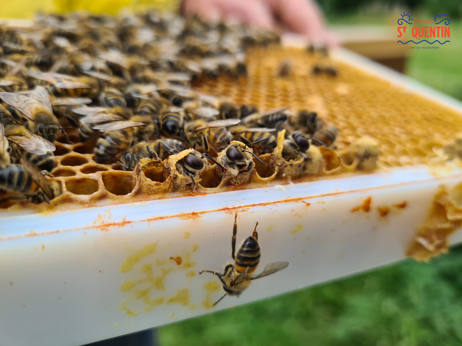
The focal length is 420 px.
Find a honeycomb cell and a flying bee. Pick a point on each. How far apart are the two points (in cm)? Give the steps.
Honeycomb cell: pixel (81, 186), depth ≈ 7.7 cm
Flying bee: pixel (243, 265), depth ≈ 7.5 cm
Offset in the image plane ≈ 3.3 cm
Depth offset = 7.7 - 7.5 = 0.2 cm
Straight-line distance = sqrt(offset in the image plane^2 + depth offset^2) = sqrt(3.3^2 + 0.2^2) = 3.3 cm
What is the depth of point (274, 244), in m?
0.078
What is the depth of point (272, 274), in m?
0.081
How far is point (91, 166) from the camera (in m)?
0.081
